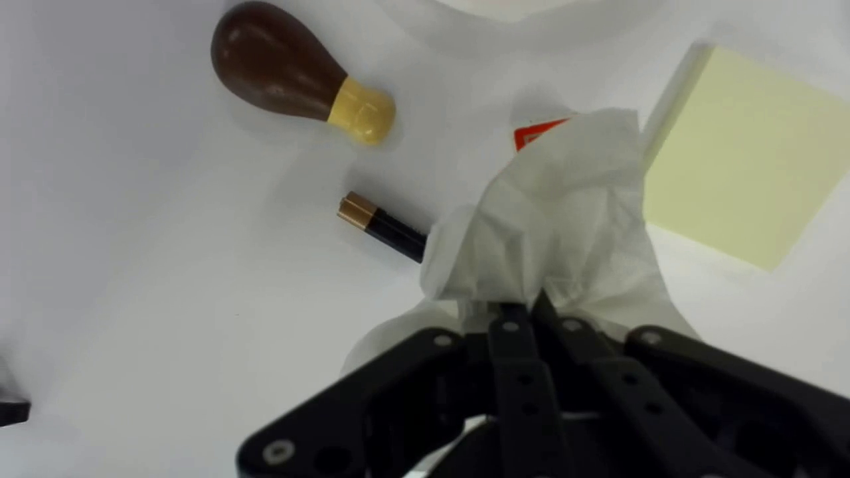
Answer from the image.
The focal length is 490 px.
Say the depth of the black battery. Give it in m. Depth: 0.233 meters.
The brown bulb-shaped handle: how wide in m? I'd put it at 0.036 meters.
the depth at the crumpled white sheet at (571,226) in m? 0.149 meters from the camera.
